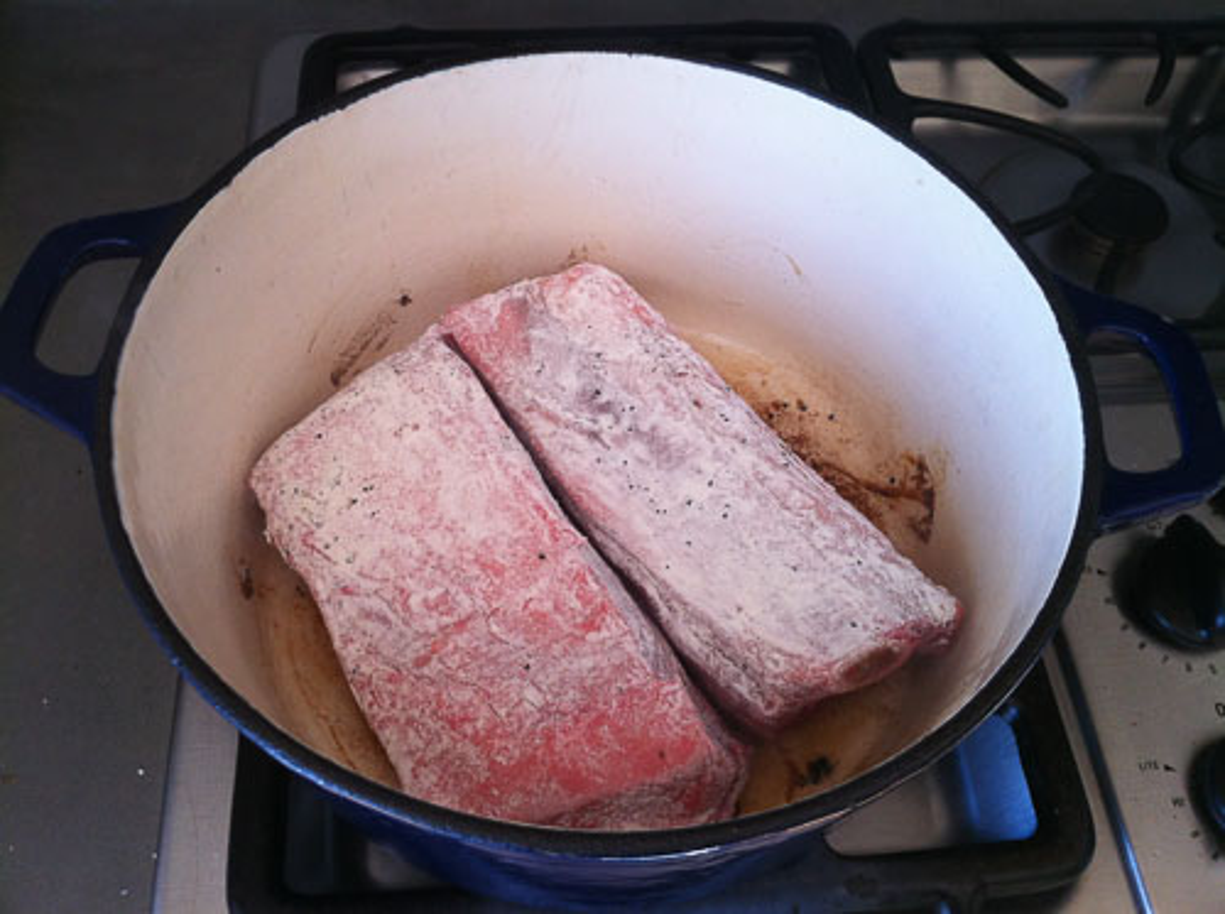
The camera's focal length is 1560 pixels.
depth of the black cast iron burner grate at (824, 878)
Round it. 0.47 m.
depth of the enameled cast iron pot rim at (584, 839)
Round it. 0.37 m.
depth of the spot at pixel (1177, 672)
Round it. 0.51 m.
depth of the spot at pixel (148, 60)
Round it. 0.67 m.
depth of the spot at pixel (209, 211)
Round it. 0.48 m.
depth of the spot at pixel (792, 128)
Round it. 0.53 m.
